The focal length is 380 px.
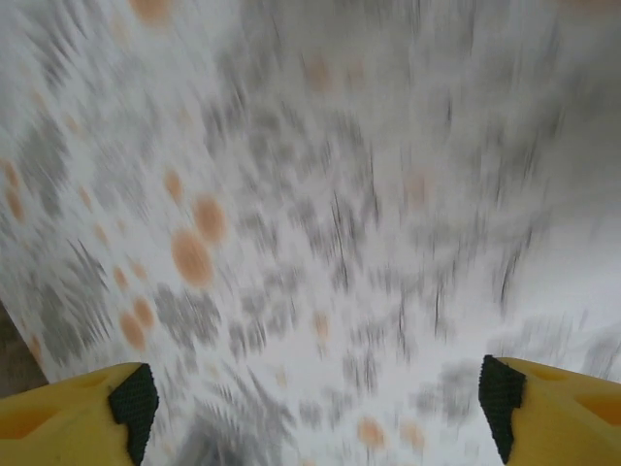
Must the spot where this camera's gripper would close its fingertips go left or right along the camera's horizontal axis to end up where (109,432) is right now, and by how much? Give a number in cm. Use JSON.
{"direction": "left", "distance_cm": 4.2}

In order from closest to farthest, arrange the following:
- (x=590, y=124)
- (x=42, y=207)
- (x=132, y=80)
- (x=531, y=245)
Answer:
(x=590, y=124)
(x=531, y=245)
(x=132, y=80)
(x=42, y=207)

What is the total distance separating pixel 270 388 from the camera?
26.1 cm

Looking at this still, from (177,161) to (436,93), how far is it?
0.558 ft

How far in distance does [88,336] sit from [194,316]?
22.8 cm

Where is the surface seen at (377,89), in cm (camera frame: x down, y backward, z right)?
(-5.9, -15.7, 2.7)

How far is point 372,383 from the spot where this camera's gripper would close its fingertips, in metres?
0.126

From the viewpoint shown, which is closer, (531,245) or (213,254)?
(531,245)

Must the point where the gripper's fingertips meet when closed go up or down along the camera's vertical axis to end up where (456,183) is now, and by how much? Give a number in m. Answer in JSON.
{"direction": "up", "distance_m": 0.055}

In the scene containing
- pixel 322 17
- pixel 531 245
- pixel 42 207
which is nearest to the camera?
pixel 531 245

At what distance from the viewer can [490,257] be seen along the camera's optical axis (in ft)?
0.494

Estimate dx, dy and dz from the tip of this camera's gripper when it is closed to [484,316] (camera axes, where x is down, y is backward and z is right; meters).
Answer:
(0.000, -0.066, 0.071)

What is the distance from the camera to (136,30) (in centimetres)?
23.2

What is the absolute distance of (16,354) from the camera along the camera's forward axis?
25.92 inches

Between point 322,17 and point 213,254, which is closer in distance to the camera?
point 322,17

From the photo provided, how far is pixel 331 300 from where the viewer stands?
205mm

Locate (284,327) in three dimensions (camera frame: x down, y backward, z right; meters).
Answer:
(0.058, -0.233, -0.018)

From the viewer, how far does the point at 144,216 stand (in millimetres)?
289

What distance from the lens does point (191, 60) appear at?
213 millimetres

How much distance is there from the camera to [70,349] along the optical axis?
485 millimetres

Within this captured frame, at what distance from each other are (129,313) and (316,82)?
0.289 metres

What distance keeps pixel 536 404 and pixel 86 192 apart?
0.362 meters

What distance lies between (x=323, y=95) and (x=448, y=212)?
76 millimetres

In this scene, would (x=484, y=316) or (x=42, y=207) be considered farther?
(x=42, y=207)

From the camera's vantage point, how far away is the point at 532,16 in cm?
12.1

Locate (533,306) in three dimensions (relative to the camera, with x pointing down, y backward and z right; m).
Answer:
(0.029, -0.147, 0.086)

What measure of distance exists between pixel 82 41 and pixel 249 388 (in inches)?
10.92
